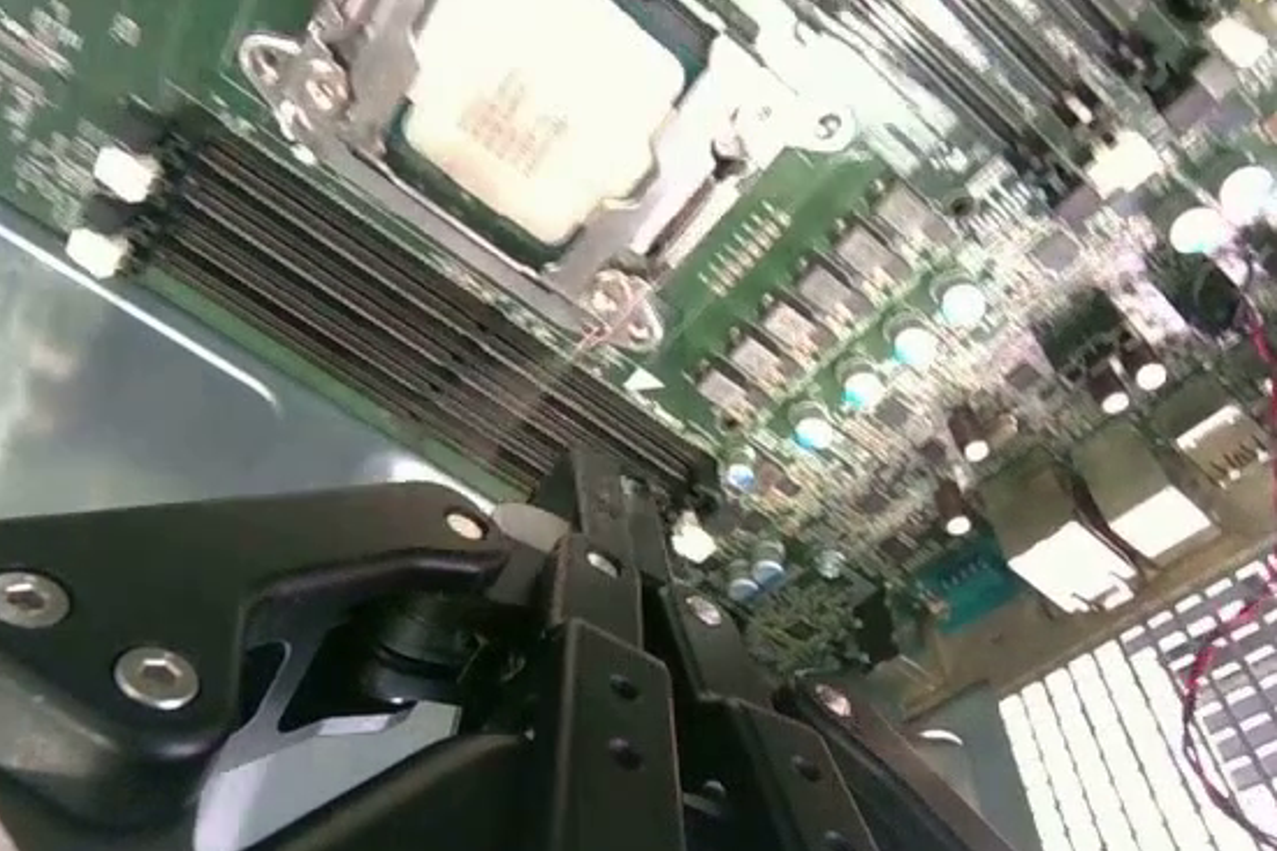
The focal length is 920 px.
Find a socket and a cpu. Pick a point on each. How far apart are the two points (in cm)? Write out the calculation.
Socket: pixel (687, 188), depth ≈ 18.2 cm
Cpu: pixel (531, 98), depth ≈ 17.2 cm
Gap in the image plane ≈ 3.4 cm
Depth gap = 18.2 - 17.2 = 1.0 cm
Distance = √(gap in the image plane² + depth gap²) = √(3.4² + 1.0²) = 3.5 cm
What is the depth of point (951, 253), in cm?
18.9
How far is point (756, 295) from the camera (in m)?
0.201
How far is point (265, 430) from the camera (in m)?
0.217
